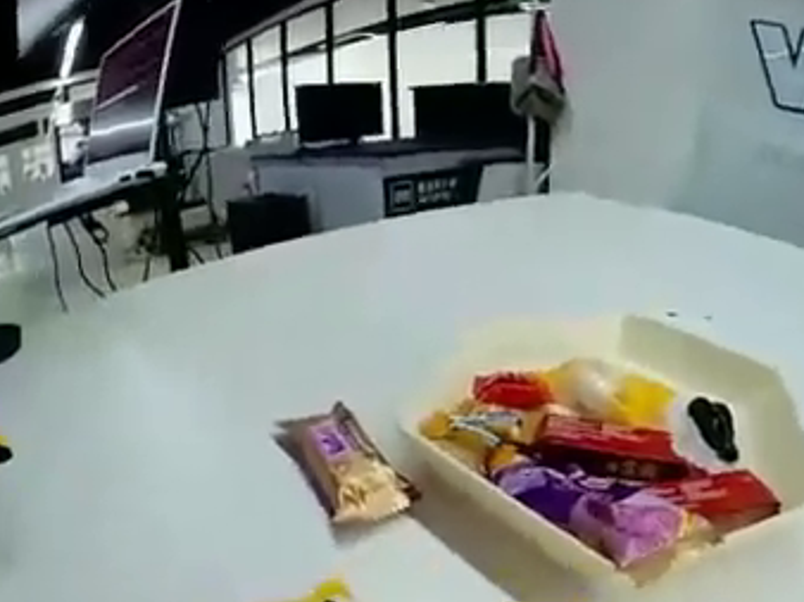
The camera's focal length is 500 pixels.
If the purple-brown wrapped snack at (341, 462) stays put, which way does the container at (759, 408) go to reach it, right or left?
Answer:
left
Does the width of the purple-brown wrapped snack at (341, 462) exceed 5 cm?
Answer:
no
